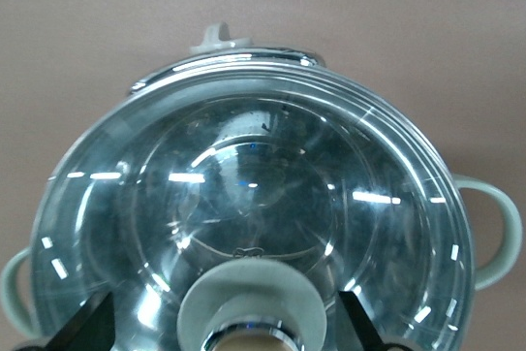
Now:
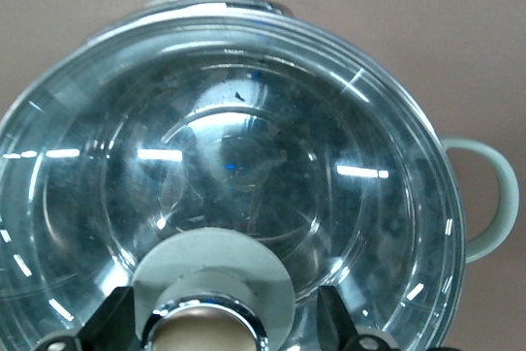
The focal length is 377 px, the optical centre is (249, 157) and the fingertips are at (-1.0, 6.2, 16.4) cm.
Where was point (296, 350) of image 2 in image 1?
out of view
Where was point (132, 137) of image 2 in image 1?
[164, 161]
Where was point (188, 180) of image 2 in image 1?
[212, 202]
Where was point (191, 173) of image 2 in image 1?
[215, 195]
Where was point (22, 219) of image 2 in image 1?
[74, 236]
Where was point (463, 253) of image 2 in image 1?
[473, 283]
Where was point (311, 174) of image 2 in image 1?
[326, 199]
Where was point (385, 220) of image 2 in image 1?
[395, 245]
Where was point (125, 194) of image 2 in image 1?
[155, 211]
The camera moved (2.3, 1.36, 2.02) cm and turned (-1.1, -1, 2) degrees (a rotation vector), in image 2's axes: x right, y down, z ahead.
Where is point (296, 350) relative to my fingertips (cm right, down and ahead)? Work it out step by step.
Match in image 1: out of view, so can't triangulate
Depth by eye ≈ 21.0 cm
Right of the camera ≈ 2.7 cm
Down from the camera ≈ 10.9 cm
From the fingertips = (right, down, depth) - fingertips = (2.7, 10.9, 21.0) - (-1.0, 6.2, 16.4) = (3.7, 4.7, 4.6) cm
If I closed now, would that point be between the fingertips? no
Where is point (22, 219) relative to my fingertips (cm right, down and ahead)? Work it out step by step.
Match in image 1: (74, 236)
Lens distortion: small
Corrected for the turn = (74, 236) rotated by (1.1, 1, -2) degrees = (85, 234)
Parallax in x = 85 - 22 = 63 px
Pixels from centre = 85 - 249 = -164 px
Depth = (focal length · move right - pixels from centre · move ahead) / parallax = (377 · 2.3 - (-164) · 2.02) / 63 = (867.1 - (-331.28)) / 63 = 1198.38 / 63 = 19.0 cm
Right of the camera = (x - centre x) · depth / focal length = (22 - 249) · 19.0 / 377 = -11.4 cm
Down from the camera = (y - centre y) · depth / focal length = (219 - 157) · 19.0 / 377 = 3.1 cm
From the fingertips = (right, down, depth) - fingertips = (-11.4, 3.1, 19.0) - (-1.0, 6.2, 16.4) = (-10.4, -3.1, 2.6) cm
If I closed now, would that point be between the fingertips? no
